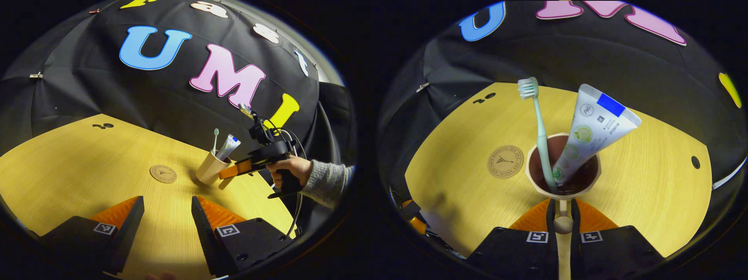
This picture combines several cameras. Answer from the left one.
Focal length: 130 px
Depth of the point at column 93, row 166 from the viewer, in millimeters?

250 millimeters

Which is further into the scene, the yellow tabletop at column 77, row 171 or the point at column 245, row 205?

the point at column 245, row 205

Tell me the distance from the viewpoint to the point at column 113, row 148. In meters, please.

0.366 meters

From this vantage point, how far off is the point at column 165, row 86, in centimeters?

53.2 centimeters

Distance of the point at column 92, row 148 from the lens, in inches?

12.1 inches

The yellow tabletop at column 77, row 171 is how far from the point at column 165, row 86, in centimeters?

52.6 centimeters

